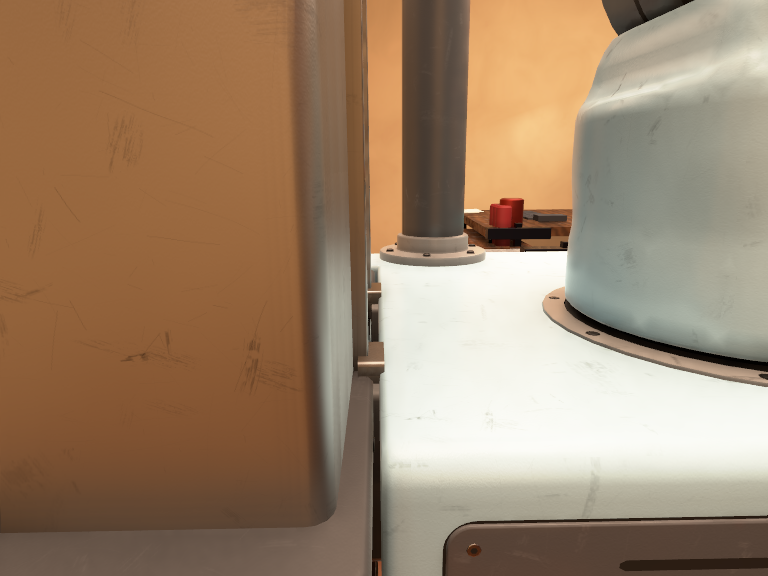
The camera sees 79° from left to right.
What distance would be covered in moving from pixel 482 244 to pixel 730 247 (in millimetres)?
2067

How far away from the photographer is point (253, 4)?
0.243ft

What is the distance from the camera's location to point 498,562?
0.401ft

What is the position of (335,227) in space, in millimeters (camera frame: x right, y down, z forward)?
(-11, -14, 108)

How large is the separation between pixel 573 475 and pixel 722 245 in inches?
3.99

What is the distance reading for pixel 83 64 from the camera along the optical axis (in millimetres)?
76

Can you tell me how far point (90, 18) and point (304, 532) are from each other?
9.9cm

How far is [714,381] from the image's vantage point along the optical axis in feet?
0.516

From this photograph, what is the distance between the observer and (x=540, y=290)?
28.3 centimetres

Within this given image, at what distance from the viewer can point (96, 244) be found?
0.082m

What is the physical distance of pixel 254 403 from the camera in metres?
0.090

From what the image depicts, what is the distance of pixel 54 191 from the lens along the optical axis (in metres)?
0.080

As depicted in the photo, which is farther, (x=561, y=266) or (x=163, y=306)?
(x=561, y=266)

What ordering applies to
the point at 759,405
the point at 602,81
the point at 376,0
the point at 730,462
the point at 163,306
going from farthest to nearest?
the point at 376,0 > the point at 602,81 > the point at 759,405 > the point at 730,462 > the point at 163,306

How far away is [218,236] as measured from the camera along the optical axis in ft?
0.270

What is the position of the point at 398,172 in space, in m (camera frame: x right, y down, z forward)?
(0.107, -0.853, 3.466)

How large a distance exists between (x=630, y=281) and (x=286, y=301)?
0.154 metres

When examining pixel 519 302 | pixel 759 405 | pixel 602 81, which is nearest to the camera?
pixel 759 405

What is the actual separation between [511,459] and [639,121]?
0.449 feet

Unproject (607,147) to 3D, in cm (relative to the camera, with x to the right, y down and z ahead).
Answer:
(9.2, -5.8, 19.4)

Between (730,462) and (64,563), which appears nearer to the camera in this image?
(64,563)

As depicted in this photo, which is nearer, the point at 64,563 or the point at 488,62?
the point at 64,563

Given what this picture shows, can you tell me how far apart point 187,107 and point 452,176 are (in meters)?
0.305
